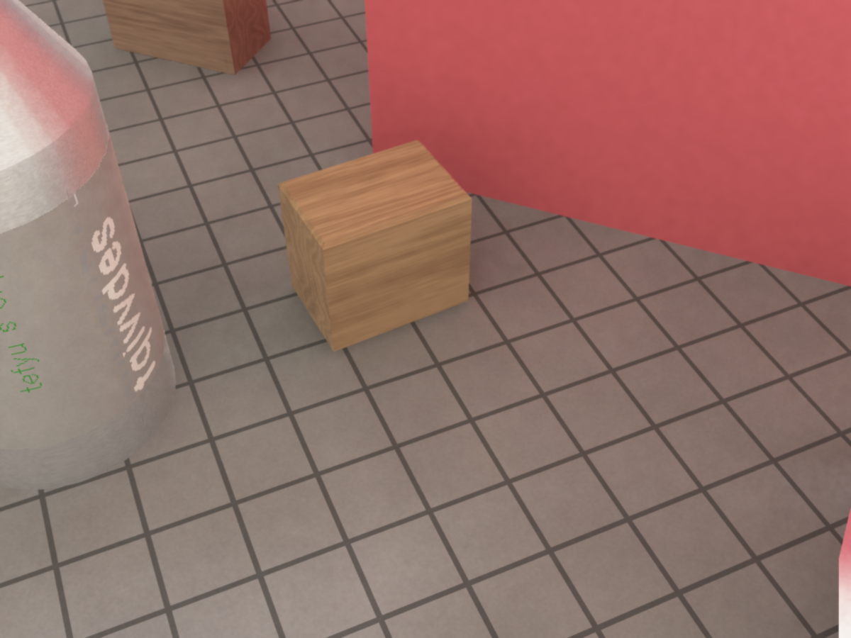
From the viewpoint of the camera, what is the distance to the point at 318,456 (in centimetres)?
22.8

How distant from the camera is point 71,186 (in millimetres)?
181

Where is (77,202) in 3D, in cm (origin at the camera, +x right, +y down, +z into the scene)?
(-6.4, -2.2, 18.3)

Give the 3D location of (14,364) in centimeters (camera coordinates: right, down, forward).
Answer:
(-8.1, 0.9, 19.4)

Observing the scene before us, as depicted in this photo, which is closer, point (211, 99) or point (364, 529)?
point (364, 529)

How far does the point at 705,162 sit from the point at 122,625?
179mm

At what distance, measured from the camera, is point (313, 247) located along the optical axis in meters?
0.233

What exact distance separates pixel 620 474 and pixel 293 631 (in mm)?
80

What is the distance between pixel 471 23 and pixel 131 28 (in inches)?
5.82

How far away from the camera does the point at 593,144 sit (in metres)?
0.268

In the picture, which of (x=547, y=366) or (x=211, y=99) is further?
(x=211, y=99)

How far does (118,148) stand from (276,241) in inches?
2.80

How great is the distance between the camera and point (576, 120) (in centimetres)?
26.5

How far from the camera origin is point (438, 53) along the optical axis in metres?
0.268

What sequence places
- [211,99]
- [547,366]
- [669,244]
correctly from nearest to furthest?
[547,366] < [669,244] < [211,99]

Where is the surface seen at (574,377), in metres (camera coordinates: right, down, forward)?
(0.037, 0.014, 0.245)

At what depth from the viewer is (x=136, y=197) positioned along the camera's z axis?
0.296 m

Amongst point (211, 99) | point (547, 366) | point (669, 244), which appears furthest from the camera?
point (211, 99)

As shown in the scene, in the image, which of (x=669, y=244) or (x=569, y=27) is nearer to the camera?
(x=569, y=27)

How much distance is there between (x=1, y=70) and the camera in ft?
0.546

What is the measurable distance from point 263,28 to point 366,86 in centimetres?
4.7

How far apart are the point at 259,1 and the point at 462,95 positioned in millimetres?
111

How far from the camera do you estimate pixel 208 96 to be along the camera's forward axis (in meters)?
0.334
